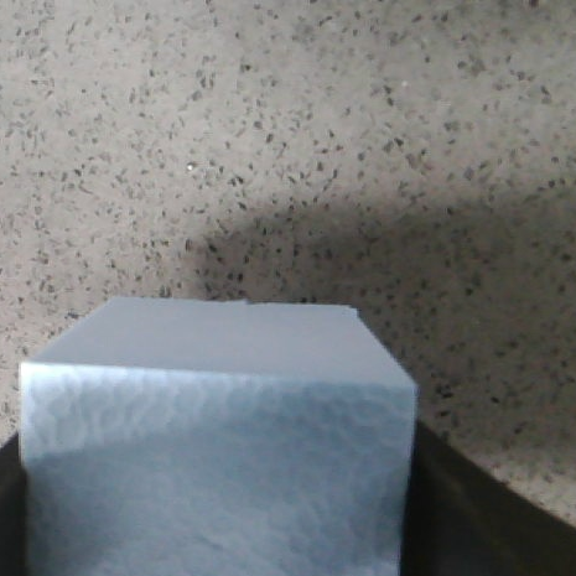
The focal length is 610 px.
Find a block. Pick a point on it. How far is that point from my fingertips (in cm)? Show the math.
Where the fingertips would meet: at (225, 450), depth ≈ 11.7 cm
Block: at (217, 449), depth ≈ 9.3 cm
Ahead = object depth - fingertip depth = 9.3 - 11.7 = -2.4 cm
Right of the fingertips ≈ -0.2 cm
Down from the fingertips ≈ -0.7 cm
Straight-line distance = sqrt(ahead^2 + right^2 + down^2) = sqrt((-2.4)^2 + (-0.2)^2 + (-0.7)^2) = 2.5 cm
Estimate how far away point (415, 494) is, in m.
0.09
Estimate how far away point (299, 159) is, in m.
0.17
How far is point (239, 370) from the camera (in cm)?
9.2
